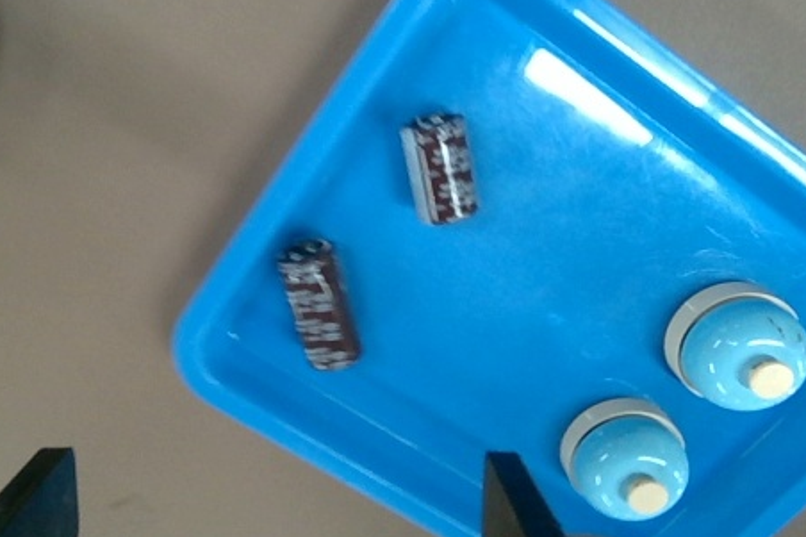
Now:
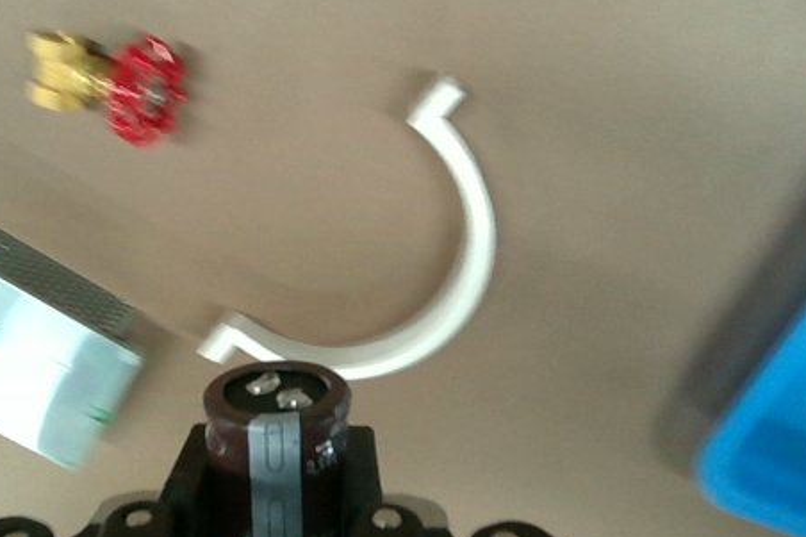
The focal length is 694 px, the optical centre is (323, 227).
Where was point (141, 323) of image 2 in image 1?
out of view
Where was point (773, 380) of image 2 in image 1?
[246, 251]
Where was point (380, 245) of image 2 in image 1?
out of view
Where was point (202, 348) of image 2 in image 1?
out of view
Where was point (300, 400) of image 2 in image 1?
out of view
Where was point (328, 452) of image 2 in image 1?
moved
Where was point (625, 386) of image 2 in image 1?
[132, 252]
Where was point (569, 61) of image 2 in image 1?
out of view
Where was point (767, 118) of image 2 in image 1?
out of view
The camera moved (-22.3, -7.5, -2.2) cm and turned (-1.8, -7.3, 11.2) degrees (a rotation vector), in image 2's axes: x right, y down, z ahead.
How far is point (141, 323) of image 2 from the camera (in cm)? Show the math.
Match in image 1: out of view, so can't triangulate
Depth by eye ~ 40.8 cm
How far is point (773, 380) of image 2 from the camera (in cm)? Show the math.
Match in image 1: (246, 251)
Lens distortion: small
Without the rotation = (246, 251) rotated by (1.8, 7.3, -11.2) degrees = (338, 235)
Disparity in x = 338 - 773 = -435 px
Pixels from centre = 338 - 323 = 15 px
Depth = (focal length * move right - pixels from centre * move ahead) / disparity = (694 * (-22.3) - 15 * (-2.2)) / (-435) = (-15476.2 - (-33)) / (-435) = -15443.2 / (-435) = 35.5 cm
